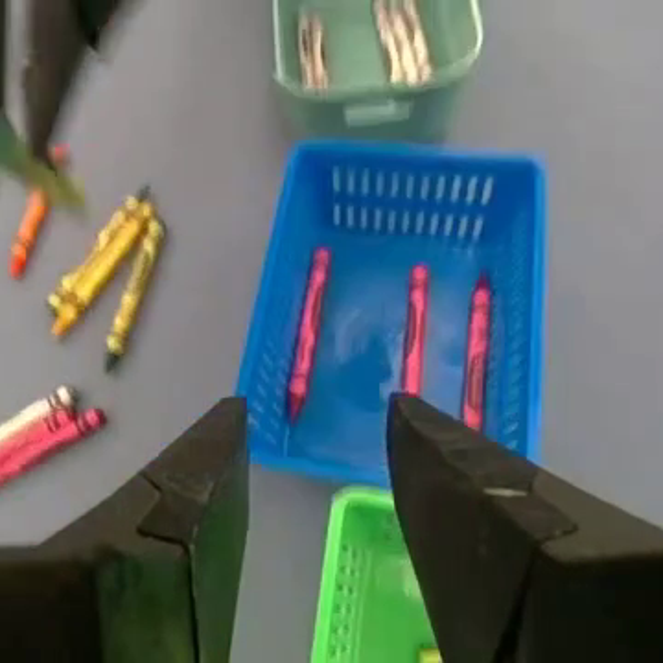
Query: To line up with the blue tray seen at (402, 205), should the gripper slide right or left?
1: right 2: left
Result: 1
Query: State whether the green basket seen at (374, 628) appears to the left or right of the gripper in the photo.
1: right 2: left
Result: 1
Query: Image-space vertical direction needed to move the blue tray seen at (402, 205) onto the green basket seen at (374, 628): up or down?
1: up 2: down
Result: 2
